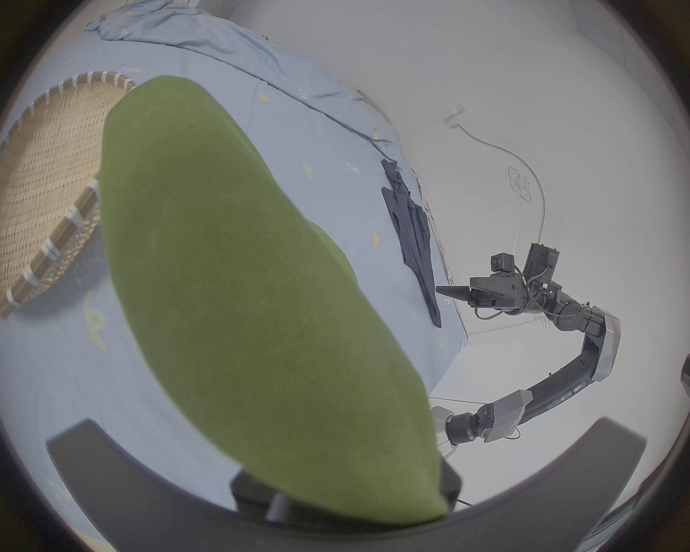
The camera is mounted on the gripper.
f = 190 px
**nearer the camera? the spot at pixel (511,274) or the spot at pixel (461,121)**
the spot at pixel (511,274)

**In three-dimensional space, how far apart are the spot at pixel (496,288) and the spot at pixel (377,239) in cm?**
30.9 cm

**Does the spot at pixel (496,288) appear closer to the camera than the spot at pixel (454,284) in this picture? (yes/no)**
yes

